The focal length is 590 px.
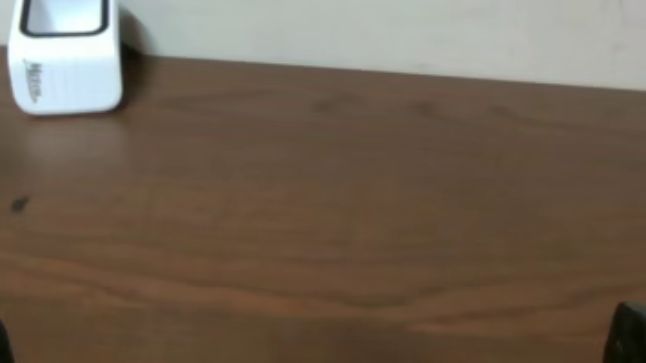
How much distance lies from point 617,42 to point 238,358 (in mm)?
493

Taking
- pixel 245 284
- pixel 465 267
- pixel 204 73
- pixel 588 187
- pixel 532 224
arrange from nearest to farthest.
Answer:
pixel 245 284 → pixel 465 267 → pixel 532 224 → pixel 588 187 → pixel 204 73

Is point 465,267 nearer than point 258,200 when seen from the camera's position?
Yes

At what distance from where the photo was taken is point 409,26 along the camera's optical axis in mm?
581

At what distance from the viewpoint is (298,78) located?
1.895ft

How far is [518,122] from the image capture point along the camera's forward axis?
53.3cm

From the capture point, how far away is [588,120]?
0.55m

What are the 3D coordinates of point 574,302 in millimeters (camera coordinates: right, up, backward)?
(144, -69, -347)

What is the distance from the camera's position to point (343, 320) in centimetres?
32.3

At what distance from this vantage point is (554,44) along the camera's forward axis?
1.923ft

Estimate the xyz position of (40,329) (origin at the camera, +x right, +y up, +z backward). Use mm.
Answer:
(-146, -76, -302)

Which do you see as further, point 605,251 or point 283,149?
point 283,149

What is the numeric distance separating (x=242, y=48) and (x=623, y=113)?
37.6cm

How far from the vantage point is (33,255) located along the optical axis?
1.140 ft

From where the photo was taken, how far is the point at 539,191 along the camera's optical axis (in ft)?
1.45

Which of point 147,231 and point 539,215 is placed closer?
point 147,231

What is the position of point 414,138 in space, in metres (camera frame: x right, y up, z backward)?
(0.076, 0.036, -0.494)

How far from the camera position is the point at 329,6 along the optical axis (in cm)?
57.2

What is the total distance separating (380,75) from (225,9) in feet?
0.56

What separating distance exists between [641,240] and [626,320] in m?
0.35

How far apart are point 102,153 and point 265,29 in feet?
0.74

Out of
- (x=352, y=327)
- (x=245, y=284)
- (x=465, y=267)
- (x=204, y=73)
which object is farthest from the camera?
(x=204, y=73)

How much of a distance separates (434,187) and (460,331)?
0.14 metres
